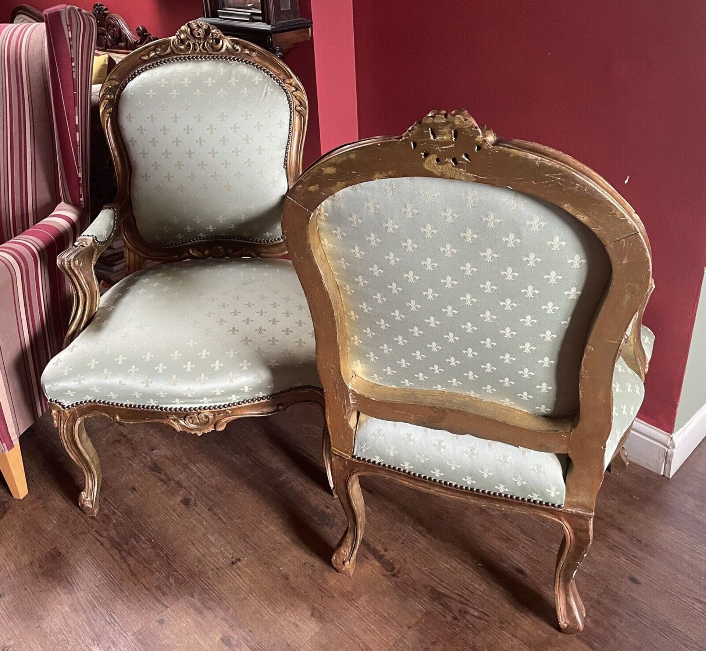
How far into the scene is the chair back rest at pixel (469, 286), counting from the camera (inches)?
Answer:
69.7
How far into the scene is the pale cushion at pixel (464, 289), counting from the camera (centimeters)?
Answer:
177.8
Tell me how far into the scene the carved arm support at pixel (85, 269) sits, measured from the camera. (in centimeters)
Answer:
243.5
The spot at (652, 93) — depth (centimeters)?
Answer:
222.5
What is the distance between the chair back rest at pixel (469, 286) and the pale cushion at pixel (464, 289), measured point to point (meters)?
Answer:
0.011
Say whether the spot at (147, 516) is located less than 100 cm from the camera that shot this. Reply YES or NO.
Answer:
NO
